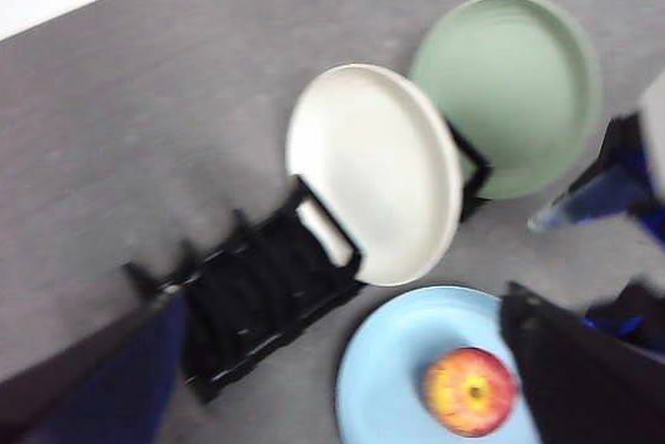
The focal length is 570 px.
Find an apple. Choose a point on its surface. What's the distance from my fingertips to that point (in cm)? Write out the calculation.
Where the fingertips would meet: pixel (344, 303), depth ≈ 13.3 cm
Apple: pixel (469, 387), depth ≈ 45.8 cm
Forward = object depth - fingertip depth = 45.8 - 13.3 = 32.5 cm
Right of the fingertips ≈ 10.0 cm
Down from the fingertips ≈ 13.3 cm
Distance = √(forward² + right² + down²) = √(32.5² + 10.0² + 13.3²) = 36.5 cm
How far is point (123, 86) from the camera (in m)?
0.68
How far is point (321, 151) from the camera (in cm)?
55.5
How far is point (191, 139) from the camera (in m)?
0.65
